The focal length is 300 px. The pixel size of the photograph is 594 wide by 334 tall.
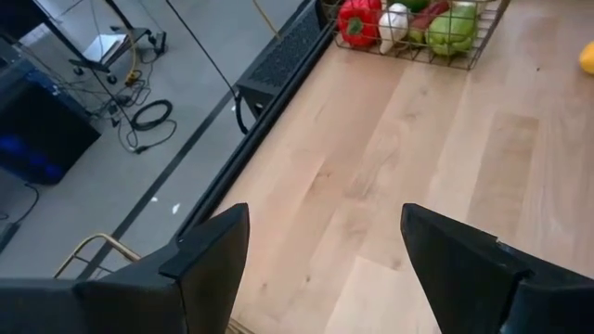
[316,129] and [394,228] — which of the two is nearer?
[394,228]

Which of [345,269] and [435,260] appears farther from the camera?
[345,269]

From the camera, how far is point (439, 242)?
0.270 feet

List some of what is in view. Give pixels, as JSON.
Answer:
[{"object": "lemon", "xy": [587, 57]}]

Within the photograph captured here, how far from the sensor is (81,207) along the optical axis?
1.790 meters

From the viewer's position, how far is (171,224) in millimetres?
1523

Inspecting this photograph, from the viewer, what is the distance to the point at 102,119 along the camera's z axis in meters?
2.272

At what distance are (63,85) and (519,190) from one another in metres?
2.893

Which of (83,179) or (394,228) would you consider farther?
(83,179)

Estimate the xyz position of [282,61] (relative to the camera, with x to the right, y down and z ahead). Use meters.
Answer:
(-0.060, -0.382, 1.058)

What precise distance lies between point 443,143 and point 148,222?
5.153 feet

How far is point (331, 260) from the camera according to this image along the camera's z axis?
13.56 inches

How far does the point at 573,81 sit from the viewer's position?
394 mm

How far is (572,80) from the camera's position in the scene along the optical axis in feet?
1.296

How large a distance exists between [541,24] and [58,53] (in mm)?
3387

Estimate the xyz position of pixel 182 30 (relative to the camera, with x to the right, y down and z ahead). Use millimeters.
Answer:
(-1086, -1299, 2770)

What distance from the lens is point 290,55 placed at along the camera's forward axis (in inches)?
41.99

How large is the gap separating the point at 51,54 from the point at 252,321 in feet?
10.760
